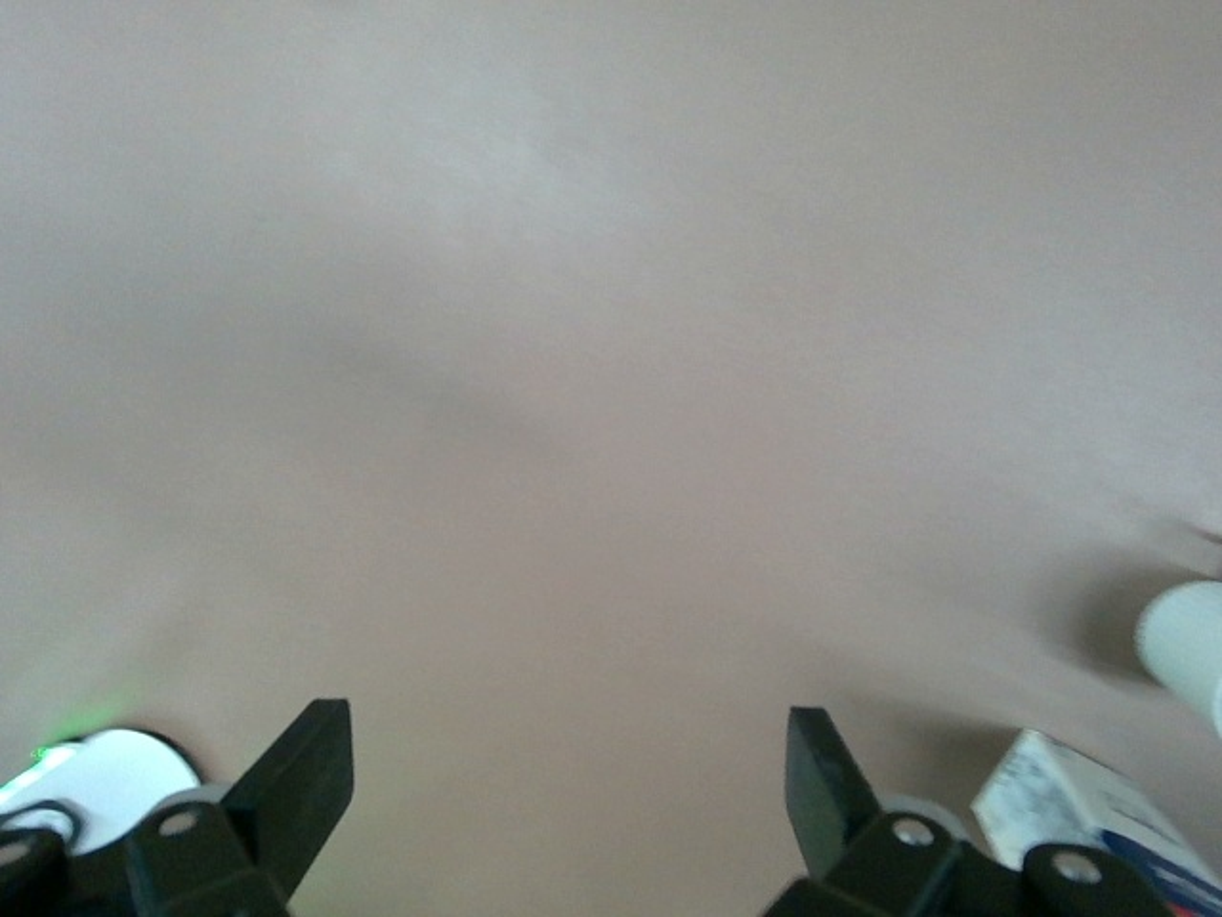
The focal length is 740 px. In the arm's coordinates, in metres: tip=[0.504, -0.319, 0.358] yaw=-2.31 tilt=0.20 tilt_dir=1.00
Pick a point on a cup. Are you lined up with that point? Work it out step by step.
Cup: pixel (1188, 656)
Where the gripper would land: (705, 491)
Gap right in the picture: about 0.279 m
Gap up in the picture: about -0.081 m
Picture right, in the arm's axes = (cos(yaw), sin(yaw)) = (cos(-2.31), sin(-2.31)) = (-0.674, -0.739)
Picture up, in the arm's axes = (-sin(yaw), cos(yaw)) = (0.739, -0.674)
Move = gap right * picture right + gap up * picture up = 0.279 * (-0.674, -0.739) + (-0.081) * (0.739, -0.674) = (-0.248, -0.152) m
Goal = tip + move = (0.504, -0.319) + (-0.248, -0.152) = (0.256, -0.471) m
Distance to move = sqrt((-0.248)^2 + (-0.152)^2) = 0.291 m
Lined up (within 0.02 m)? 0.291 >= 0.02, so no
